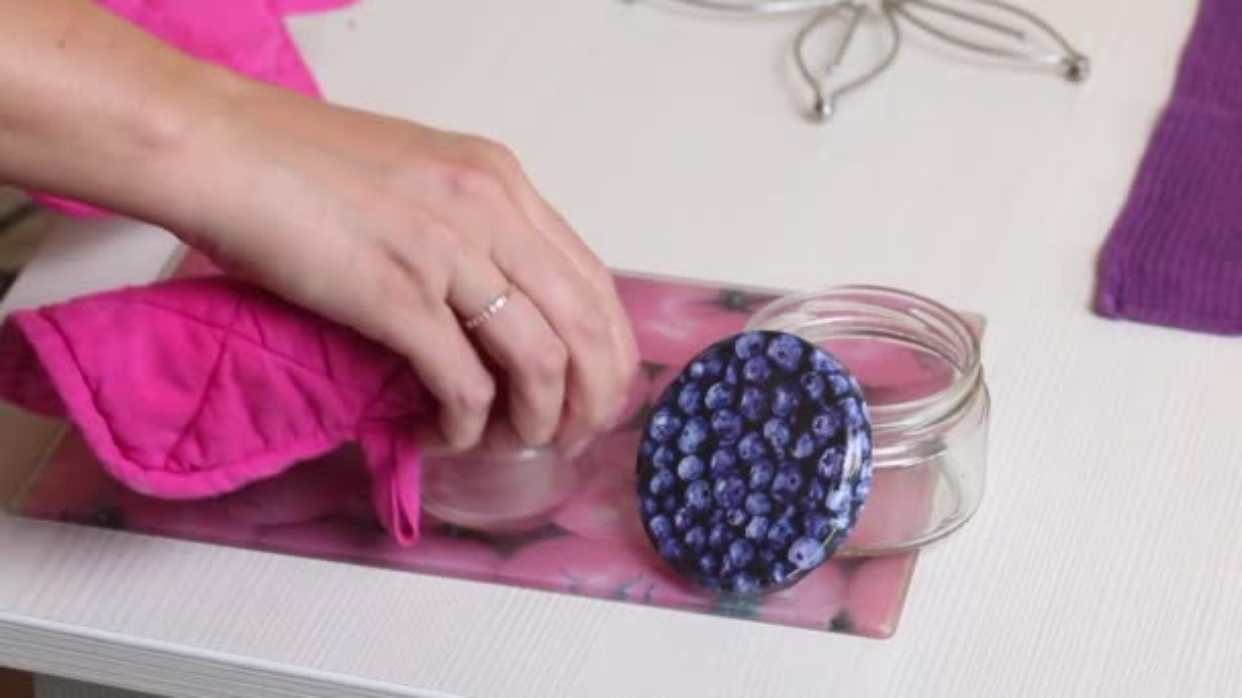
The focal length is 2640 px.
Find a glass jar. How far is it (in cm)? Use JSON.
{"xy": [903, 405], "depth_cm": 83.5}
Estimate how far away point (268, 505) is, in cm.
86.0
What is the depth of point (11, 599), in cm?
83.7
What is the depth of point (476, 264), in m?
0.81
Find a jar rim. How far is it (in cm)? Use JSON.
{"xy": [897, 327], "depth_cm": 88.4}
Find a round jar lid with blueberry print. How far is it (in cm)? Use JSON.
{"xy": [754, 464], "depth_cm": 81.8}
